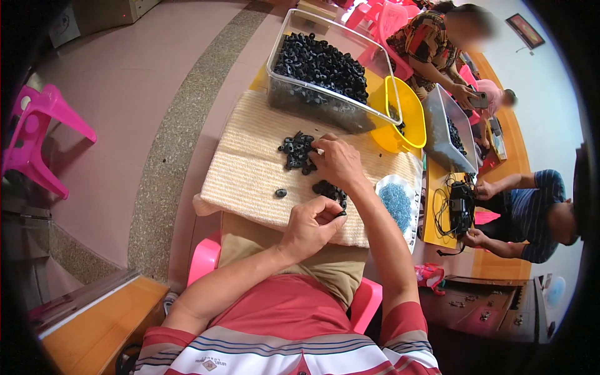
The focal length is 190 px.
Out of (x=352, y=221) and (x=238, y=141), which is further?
(x=352, y=221)

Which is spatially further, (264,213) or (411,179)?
(411,179)

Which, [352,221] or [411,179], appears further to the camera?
[411,179]

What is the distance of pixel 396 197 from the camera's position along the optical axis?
0.455 m

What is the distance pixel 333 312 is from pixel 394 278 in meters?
0.131

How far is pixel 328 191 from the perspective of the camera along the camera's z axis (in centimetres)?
43.0

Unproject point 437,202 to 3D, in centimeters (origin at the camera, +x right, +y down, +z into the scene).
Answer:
(54.9, 4.5, 59.2)

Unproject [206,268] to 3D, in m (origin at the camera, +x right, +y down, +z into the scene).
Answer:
(-0.175, 0.153, 0.329)

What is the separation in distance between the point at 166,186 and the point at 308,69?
2.511ft

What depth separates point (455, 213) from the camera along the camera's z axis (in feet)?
1.981

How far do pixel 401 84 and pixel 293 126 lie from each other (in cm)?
41.9

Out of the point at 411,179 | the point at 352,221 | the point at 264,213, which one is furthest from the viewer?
the point at 411,179

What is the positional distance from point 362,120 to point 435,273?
1.214 metres

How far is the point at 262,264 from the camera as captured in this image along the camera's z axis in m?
0.298

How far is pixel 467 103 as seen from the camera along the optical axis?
1.843 feet

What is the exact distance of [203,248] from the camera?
34.8 centimetres

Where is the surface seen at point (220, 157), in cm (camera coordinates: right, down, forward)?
(-15.4, -6.8, 37.1)

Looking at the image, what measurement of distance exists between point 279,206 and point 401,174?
389 mm

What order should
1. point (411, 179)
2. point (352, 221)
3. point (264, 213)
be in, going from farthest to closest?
point (411, 179)
point (352, 221)
point (264, 213)

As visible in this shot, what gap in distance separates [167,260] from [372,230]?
84.9cm

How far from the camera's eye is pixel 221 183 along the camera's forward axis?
0.363 metres

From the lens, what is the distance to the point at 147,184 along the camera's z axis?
0.709 m

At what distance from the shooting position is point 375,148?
0.498 m
